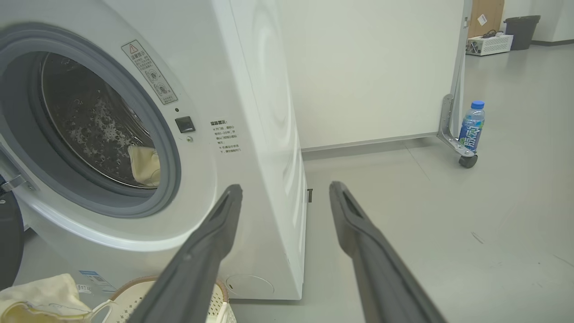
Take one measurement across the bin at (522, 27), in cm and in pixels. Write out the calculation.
Real size ≈ 26.8 cm
Opposite edges: (521, 16), (525, 49)
Size in pixels = √((525 - 521)² + (49 - 16)²) = 33 px
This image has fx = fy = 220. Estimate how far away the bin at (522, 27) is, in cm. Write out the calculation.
Distance from the camera = focal length · real size / size in pixels = 220 · 26.8 / 33 = 178.7 cm
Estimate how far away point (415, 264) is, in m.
0.556
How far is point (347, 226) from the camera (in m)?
0.086
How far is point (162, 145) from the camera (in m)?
0.330
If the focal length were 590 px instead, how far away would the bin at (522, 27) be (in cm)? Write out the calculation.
Distance from the camera = focal length · real size / size in pixels = 590 · 26.8 / 33 = 479.2 cm
